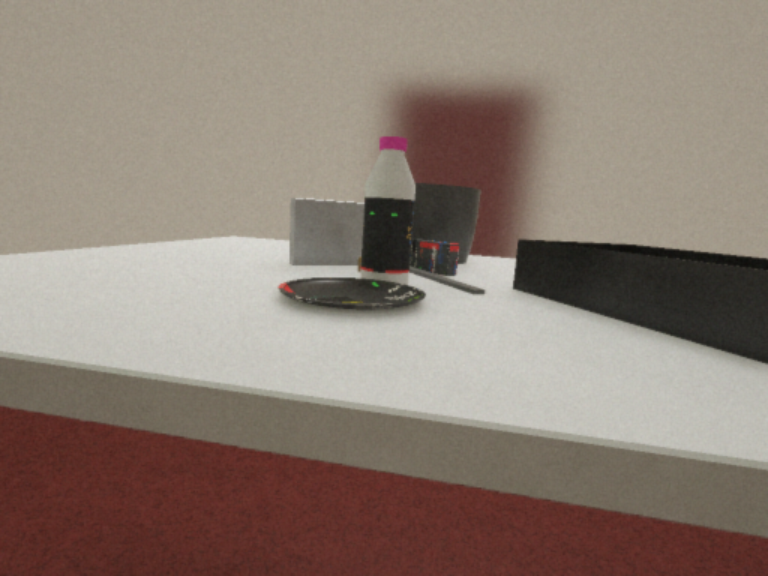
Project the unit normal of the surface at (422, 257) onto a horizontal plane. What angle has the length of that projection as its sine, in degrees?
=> 90 deg
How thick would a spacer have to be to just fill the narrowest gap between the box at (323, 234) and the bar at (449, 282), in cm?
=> 1.4 cm
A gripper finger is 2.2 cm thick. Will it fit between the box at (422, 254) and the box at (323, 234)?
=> yes
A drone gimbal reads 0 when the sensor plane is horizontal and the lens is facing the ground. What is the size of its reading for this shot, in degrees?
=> 80 deg
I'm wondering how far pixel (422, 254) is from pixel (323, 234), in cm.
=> 14.3 cm
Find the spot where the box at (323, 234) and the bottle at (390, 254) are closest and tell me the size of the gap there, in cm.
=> 11.3 cm
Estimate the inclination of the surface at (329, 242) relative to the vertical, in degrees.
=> 0 deg
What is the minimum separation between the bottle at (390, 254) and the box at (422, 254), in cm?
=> 9.5 cm
